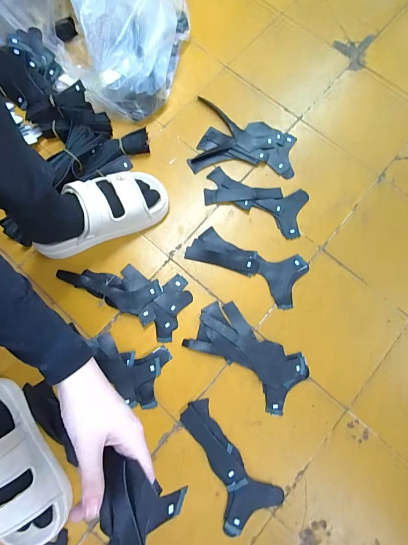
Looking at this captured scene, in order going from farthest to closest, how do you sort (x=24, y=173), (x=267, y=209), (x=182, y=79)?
(x=182, y=79) → (x=267, y=209) → (x=24, y=173)

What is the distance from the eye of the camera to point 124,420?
28.4 cm

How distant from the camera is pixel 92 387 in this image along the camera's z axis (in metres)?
0.283

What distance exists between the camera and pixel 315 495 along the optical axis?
18.68 inches

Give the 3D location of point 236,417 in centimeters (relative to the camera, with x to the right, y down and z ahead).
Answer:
(5.4, 24.0, 50.1)

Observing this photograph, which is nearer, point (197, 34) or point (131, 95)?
point (131, 95)

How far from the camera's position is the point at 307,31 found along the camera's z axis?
0.648 meters

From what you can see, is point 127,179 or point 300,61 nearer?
point 127,179

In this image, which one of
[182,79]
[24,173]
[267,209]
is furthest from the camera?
[182,79]

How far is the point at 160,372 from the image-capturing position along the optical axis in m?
0.512

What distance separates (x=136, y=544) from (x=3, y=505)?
11.16 inches

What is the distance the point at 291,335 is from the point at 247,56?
1.911 ft

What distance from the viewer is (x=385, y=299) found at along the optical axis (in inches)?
21.61

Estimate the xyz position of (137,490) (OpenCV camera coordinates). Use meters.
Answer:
(-0.059, 0.193, 0.269)

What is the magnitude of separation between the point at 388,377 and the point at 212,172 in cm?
48.9

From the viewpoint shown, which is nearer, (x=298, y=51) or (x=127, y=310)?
(x=127, y=310)

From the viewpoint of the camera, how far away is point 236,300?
54.4 cm

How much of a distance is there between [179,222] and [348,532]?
578 millimetres

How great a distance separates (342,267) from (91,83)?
57.2cm

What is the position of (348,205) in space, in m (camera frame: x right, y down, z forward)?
(0.278, -0.129, 0.580)

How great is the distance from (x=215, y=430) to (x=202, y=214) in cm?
38.1

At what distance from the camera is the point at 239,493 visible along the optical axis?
1.538ft

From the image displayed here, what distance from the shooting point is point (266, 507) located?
0.471m
